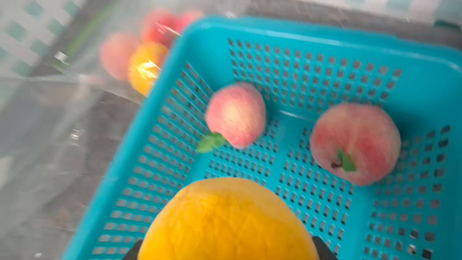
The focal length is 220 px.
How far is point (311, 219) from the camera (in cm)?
24.7
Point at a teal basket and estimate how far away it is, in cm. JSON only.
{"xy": [402, 228], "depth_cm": 18.1}
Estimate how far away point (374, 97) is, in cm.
22.1
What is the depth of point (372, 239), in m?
0.208
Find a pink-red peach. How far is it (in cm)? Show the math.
Location: (236, 110)
Opposite edges: (213, 96), (263, 130)
Span in pixels = √((263 - 213)² + (130 - 96)²) = 60 px
True span ≈ 6.9 cm
Distance from the camera = focal length × true span / span in pixels = 220 × 6.9 / 60 = 25.3 cm
